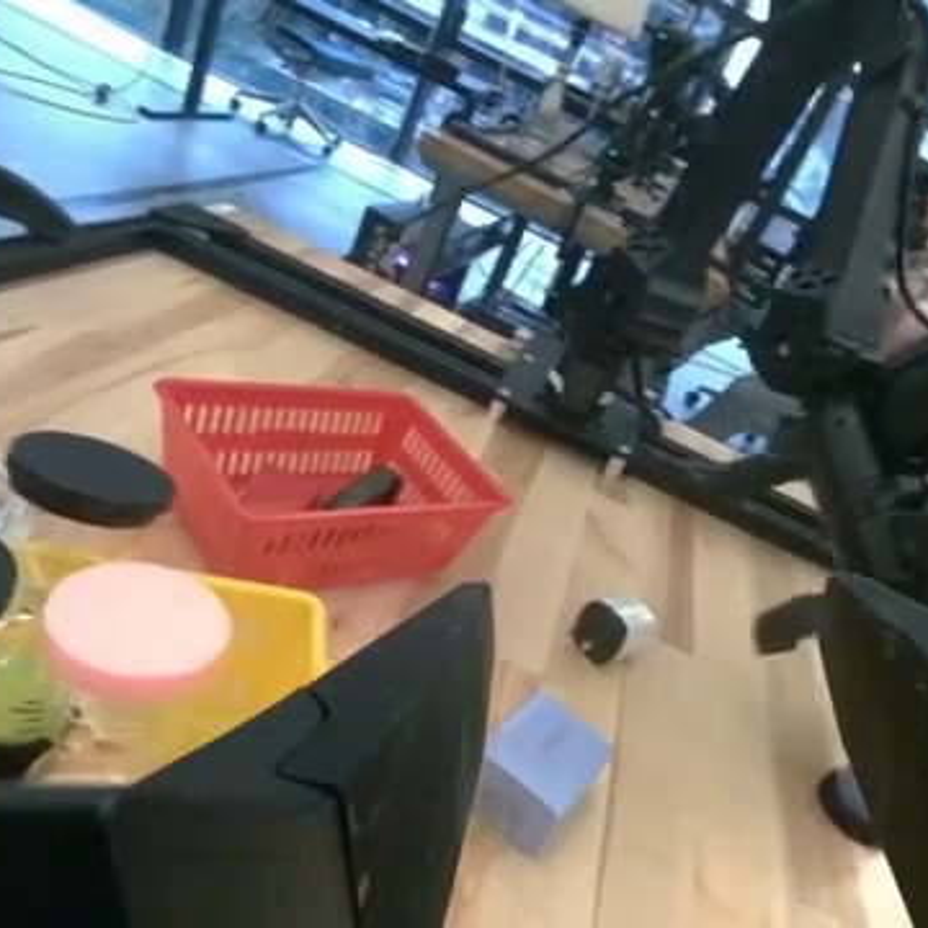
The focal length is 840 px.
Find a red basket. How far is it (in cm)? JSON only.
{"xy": [308, 436], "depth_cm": 46.3}
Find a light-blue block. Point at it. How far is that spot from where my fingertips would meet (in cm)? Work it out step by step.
Where the fingertips would meet: pixel (668, 618), depth ≈ 11.0 cm
Light-blue block: pixel (547, 751), depth ≈ 34.5 cm
Ahead = object depth - fingertip depth = 34.5 - 11.0 = 23.5 cm
Right of the fingertips ≈ -2.8 cm
Down from the fingertips ≈ 9.6 cm
Straight-line distance = √(ahead² + right² + down²) = √(23.5² + (-2.8)² + 9.6²) = 25.5 cm
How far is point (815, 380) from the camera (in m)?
0.498
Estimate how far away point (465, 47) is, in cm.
404.2
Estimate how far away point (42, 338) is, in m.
0.490
